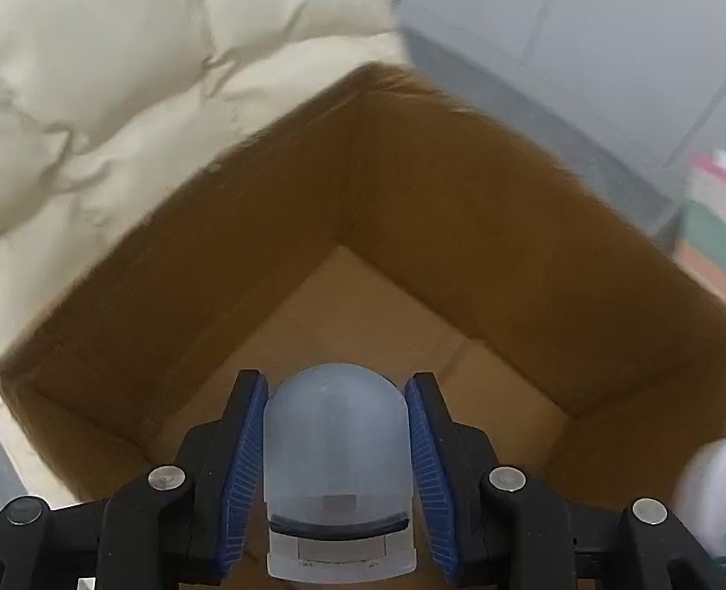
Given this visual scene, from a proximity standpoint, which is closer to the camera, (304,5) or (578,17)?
(304,5)

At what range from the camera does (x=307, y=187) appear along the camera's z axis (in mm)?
319

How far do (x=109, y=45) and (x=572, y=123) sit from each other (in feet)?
3.902

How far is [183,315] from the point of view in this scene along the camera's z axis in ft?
0.976

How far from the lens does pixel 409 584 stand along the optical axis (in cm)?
32.5

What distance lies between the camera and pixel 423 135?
0.290 meters

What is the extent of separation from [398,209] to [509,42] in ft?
3.312

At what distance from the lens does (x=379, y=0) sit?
1.217 ft

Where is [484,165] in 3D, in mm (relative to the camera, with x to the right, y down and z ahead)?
(73, -76, 278)

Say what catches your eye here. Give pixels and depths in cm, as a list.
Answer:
- translucent bottle [335, 457]: 11.5 cm

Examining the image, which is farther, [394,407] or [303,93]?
[303,93]

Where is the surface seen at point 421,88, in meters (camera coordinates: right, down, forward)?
(0.035, -0.119, 0.265)

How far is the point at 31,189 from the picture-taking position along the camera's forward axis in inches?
10.71

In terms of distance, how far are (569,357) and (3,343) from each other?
40.5 cm

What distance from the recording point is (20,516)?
0.061m

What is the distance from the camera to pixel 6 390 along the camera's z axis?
0.157m

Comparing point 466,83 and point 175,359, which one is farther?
point 466,83

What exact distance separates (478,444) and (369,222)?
314 millimetres
